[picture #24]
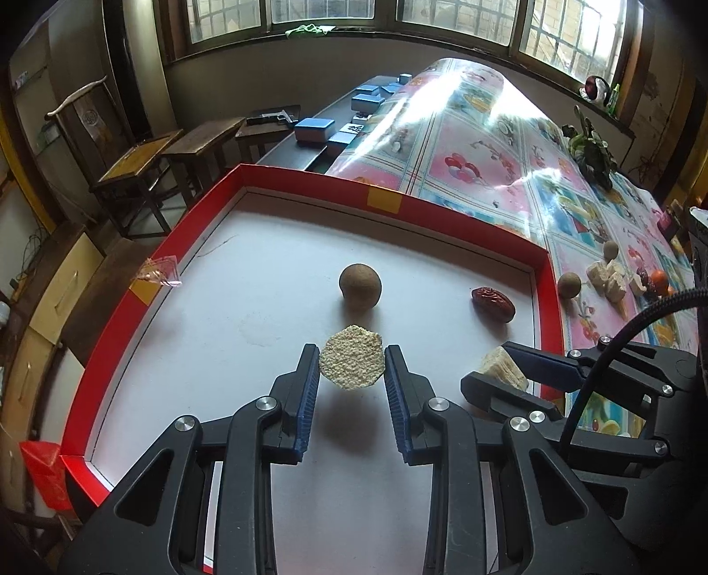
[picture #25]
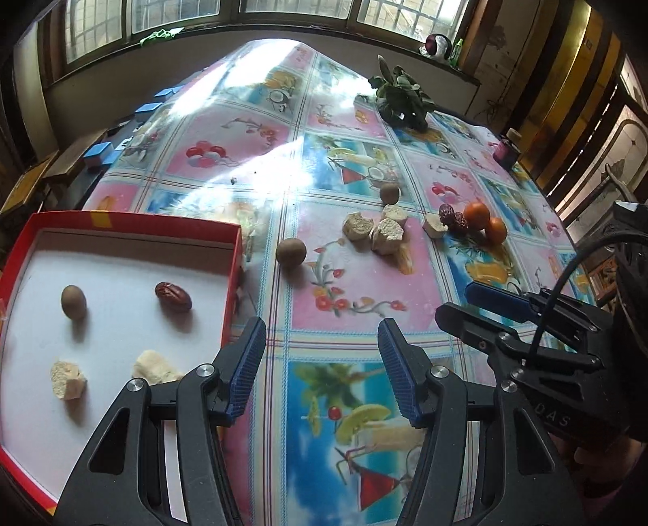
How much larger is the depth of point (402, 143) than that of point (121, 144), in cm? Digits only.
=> 12.0
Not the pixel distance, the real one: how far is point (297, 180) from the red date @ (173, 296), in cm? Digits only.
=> 17.0
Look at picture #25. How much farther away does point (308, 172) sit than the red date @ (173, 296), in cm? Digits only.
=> 11.9
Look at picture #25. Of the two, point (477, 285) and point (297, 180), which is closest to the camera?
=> point (477, 285)
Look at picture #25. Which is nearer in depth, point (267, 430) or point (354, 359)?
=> point (267, 430)
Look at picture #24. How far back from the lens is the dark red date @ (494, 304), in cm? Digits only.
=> 15.7
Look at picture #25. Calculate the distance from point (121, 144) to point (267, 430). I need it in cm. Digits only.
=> 37.2
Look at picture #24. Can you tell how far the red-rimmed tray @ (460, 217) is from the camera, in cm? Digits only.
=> 18.2
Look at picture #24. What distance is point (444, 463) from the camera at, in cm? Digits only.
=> 5.6
